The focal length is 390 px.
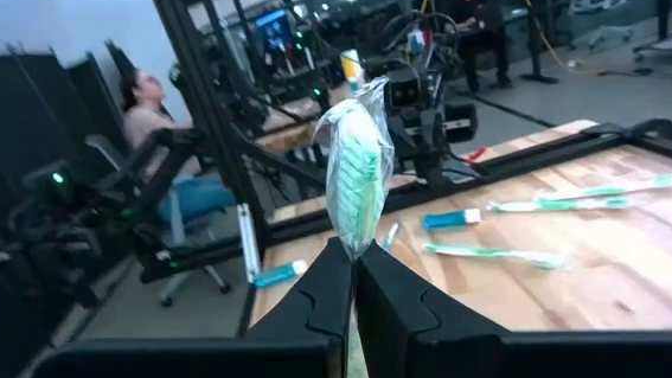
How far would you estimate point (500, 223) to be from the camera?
0.627m

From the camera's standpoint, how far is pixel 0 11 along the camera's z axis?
2.837m

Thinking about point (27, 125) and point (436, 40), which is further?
point (27, 125)

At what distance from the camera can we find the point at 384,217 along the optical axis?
2.494ft

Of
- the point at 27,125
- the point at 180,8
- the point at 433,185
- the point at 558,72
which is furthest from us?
the point at 558,72

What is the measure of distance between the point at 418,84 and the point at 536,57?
5122 millimetres

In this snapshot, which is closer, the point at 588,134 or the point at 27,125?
the point at 588,134

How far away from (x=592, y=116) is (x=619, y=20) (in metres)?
2.566

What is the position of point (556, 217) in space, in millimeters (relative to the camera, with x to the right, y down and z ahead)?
(335, 44, 598)

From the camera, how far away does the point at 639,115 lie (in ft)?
9.737

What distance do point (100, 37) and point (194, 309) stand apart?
112.16 inches

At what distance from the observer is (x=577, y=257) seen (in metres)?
0.508

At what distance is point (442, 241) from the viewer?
628mm

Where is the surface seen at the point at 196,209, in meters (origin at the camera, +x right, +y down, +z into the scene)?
(-0.795, 0.114, 2.159)

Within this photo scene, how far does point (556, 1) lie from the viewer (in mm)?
4806

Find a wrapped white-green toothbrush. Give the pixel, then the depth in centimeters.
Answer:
(356, 171), 10.2 centimeters

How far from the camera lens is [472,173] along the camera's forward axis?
77.1cm

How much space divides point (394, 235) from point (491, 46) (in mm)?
4715
